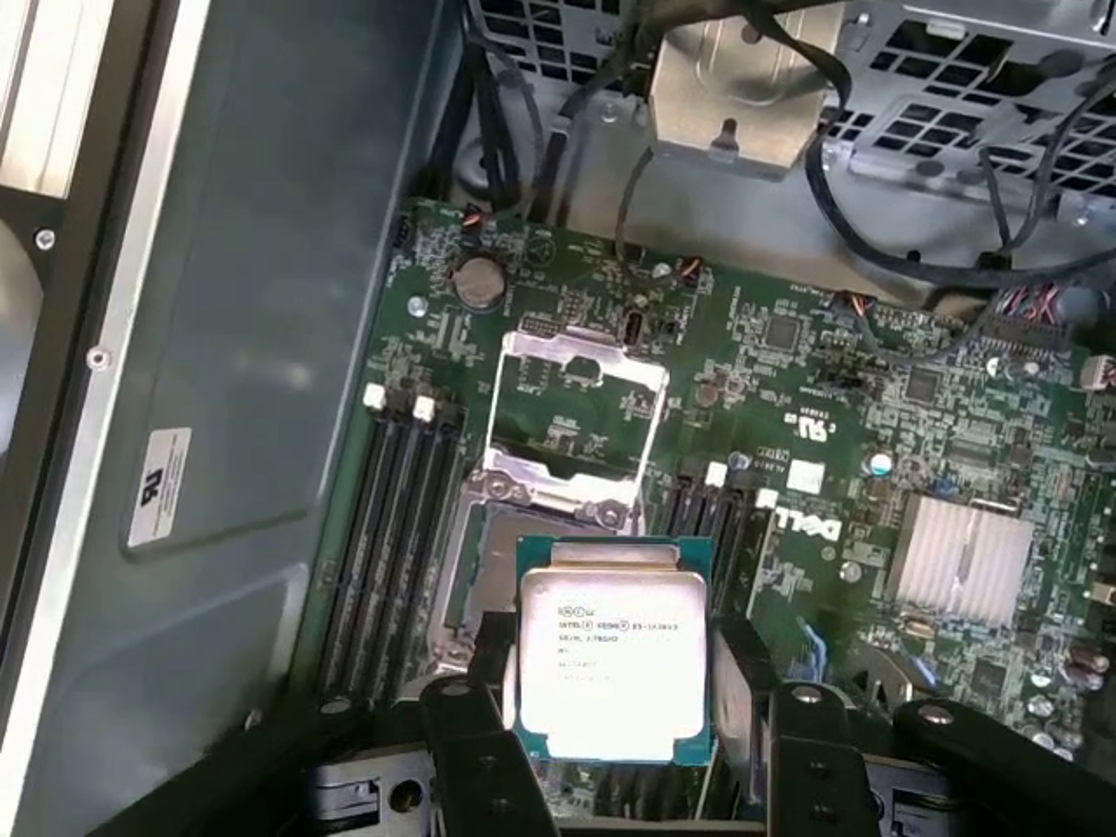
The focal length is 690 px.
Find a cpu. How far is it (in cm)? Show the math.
Pixel: (616, 649)
Edges: (607, 537), (607, 761)
Size in pixels = 761 - 537 = 224 px
True size: about 5.0 cm
Distance = focal length * true size / size in pixels = 690 * 5.0 / 224 = 15.4 cm
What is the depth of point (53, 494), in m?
0.135
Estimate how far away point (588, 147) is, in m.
0.295
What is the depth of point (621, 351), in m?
0.276
